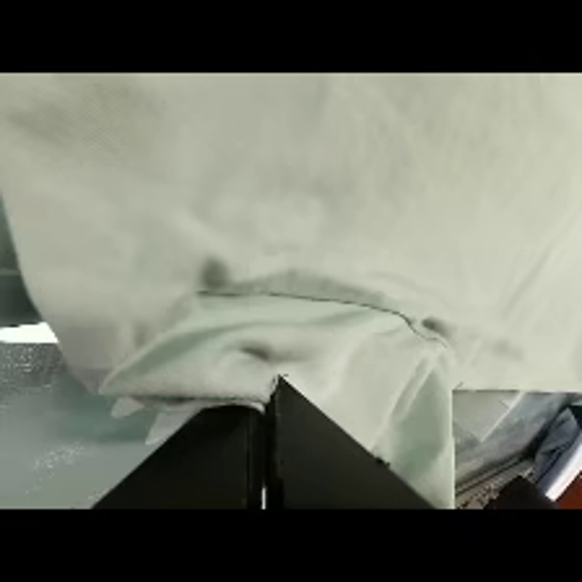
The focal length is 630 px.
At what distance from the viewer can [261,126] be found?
14.9 centimetres

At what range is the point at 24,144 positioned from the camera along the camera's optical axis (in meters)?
0.11

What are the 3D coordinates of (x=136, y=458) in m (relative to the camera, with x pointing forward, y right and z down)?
(0.191, -0.041, 0.048)

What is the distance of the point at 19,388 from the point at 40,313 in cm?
2.2

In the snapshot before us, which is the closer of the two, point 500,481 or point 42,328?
point 42,328

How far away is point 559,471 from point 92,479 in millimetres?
659

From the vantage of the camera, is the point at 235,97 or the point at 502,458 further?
the point at 502,458

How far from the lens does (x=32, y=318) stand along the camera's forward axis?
135 mm

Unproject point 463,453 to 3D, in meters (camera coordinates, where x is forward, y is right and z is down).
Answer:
(0.492, 0.152, 0.120)

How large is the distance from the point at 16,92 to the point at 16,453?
92 millimetres

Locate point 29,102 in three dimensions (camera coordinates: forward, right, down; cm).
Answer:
(11.0, -4.2, -3.5)

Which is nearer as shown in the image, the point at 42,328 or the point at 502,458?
the point at 42,328

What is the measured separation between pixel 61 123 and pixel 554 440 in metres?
0.71

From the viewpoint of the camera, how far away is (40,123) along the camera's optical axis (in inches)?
4.43

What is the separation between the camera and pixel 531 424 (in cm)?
61.6

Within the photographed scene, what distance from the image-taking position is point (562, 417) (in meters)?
0.69

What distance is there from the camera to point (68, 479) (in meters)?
0.18

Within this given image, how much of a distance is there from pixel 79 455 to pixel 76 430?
0.44 inches

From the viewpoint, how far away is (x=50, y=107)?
112mm

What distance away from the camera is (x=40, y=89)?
0.11 meters

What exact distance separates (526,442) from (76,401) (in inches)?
23.40
